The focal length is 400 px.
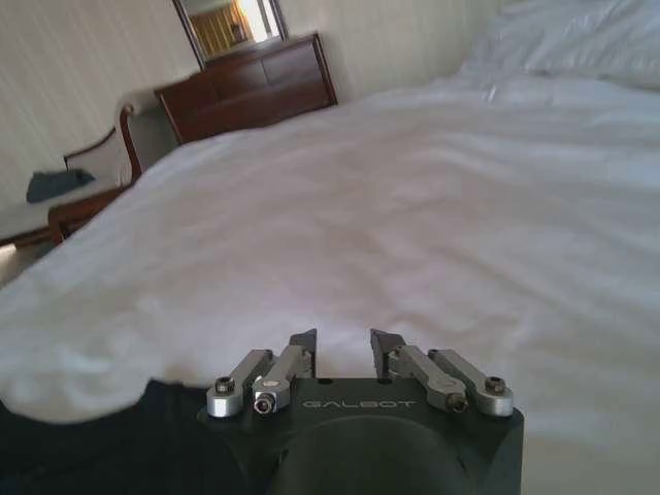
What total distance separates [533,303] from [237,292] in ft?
0.883

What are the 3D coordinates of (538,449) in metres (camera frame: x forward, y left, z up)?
(0.200, -0.107, -0.100)

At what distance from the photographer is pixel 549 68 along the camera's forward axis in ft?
2.559

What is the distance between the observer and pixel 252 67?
250.6 centimetres

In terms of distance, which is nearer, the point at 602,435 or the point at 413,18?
the point at 602,435

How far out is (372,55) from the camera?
2.837 meters

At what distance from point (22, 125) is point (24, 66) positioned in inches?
17.49

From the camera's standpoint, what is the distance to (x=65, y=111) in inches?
120.78

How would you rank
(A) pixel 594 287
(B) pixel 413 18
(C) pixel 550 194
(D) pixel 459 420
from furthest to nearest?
(B) pixel 413 18 > (C) pixel 550 194 > (A) pixel 594 287 > (D) pixel 459 420

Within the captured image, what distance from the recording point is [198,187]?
2.675ft

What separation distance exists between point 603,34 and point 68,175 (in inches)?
133.54

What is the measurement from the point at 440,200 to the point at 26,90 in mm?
3656

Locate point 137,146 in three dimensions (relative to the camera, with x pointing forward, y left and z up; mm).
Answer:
(2551, 1189, 651)

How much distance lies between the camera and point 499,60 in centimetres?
99.1

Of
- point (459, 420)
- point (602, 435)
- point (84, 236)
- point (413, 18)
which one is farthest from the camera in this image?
point (413, 18)

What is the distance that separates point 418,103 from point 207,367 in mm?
819

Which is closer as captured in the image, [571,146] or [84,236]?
[571,146]

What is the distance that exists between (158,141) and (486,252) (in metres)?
2.837

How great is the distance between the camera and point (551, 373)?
23.5 centimetres

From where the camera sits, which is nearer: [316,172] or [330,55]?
[316,172]

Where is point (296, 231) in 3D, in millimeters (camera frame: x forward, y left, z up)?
(495, 35, 22)

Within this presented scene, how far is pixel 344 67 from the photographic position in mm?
2879

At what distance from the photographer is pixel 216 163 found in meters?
0.983
